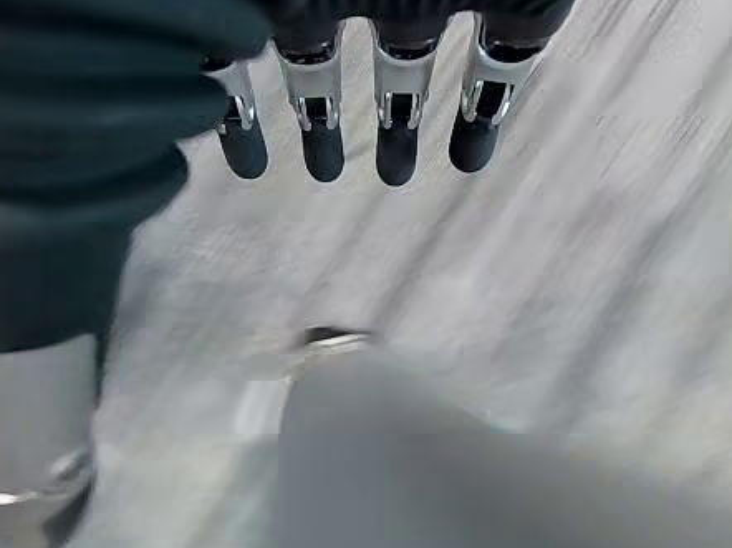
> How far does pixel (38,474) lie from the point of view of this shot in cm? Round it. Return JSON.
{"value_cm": 6}
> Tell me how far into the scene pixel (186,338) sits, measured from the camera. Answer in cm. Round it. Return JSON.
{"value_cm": 49}
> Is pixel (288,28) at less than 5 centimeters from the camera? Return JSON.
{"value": false}
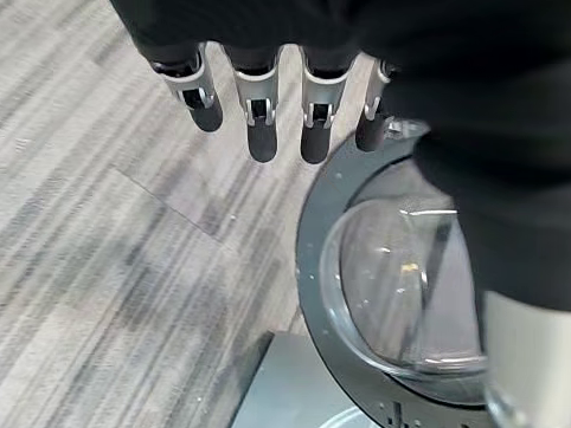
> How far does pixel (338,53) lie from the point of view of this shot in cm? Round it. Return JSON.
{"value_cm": 9}
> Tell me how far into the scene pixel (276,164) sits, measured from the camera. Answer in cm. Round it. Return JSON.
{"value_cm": 79}
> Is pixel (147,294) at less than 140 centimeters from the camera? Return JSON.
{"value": true}
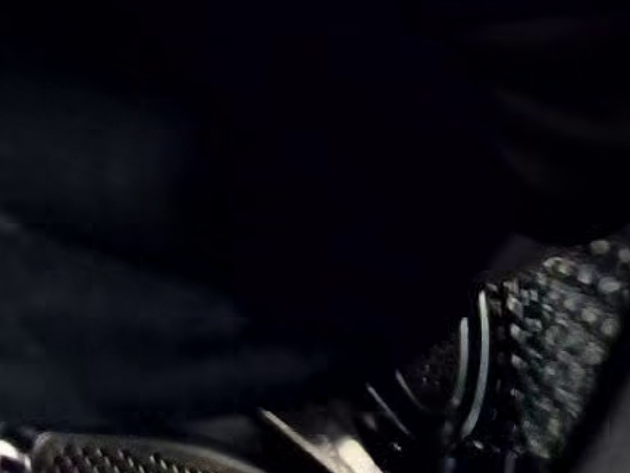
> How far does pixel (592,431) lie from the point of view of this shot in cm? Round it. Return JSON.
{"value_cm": 10}
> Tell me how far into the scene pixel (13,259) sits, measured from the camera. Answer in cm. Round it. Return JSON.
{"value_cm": 6}
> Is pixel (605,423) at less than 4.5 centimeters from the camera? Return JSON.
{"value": false}
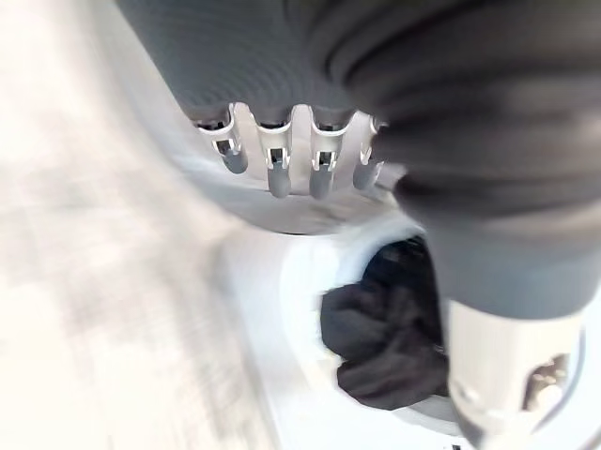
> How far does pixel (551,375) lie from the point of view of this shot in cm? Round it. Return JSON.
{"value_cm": 7}
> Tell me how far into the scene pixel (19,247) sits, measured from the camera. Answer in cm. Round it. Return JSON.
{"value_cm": 41}
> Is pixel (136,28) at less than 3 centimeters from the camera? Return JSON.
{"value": false}
